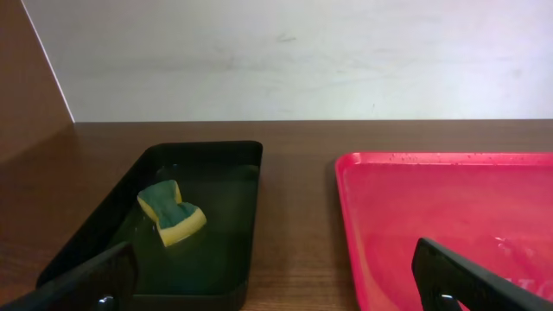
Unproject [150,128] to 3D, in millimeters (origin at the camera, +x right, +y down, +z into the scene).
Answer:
(-281, -62, 626)

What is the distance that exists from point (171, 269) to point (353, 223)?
0.701ft

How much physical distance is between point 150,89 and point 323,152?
411mm

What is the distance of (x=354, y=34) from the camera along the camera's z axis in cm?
53.2

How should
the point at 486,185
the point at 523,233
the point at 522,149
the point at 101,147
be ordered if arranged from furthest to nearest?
the point at 101,147
the point at 522,149
the point at 486,185
the point at 523,233

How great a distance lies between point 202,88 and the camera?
61.2 cm

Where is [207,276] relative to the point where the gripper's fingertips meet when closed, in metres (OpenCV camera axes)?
(-0.069, 0.089, 0.190)

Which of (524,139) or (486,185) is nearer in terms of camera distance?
(486,185)

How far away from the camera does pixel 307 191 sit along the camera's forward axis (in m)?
0.40

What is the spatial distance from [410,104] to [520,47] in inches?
8.11

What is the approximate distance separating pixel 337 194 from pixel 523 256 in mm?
208

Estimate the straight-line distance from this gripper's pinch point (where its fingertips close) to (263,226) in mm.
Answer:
259

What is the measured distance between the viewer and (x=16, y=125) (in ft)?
1.80

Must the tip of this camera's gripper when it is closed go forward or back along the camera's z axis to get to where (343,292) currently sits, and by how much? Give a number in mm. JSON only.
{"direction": "forward", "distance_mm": 172}

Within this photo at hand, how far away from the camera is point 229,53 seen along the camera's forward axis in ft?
1.87

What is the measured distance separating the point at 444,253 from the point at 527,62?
65.1 cm

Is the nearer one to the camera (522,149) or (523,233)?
(523,233)

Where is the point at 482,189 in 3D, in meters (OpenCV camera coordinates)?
(0.287, 0.047, 0.387)

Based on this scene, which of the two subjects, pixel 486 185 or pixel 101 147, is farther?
pixel 101 147

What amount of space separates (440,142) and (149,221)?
49.7cm

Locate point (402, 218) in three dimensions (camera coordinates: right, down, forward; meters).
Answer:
(0.155, 0.077, 0.344)

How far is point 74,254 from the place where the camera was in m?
0.27

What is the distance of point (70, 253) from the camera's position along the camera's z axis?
27.0 cm

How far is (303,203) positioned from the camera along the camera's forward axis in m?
0.38

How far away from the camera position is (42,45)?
0.60m

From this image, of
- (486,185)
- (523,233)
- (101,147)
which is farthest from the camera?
(101,147)

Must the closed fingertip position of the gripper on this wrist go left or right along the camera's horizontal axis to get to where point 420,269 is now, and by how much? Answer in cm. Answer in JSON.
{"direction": "right", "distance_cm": 4.8}
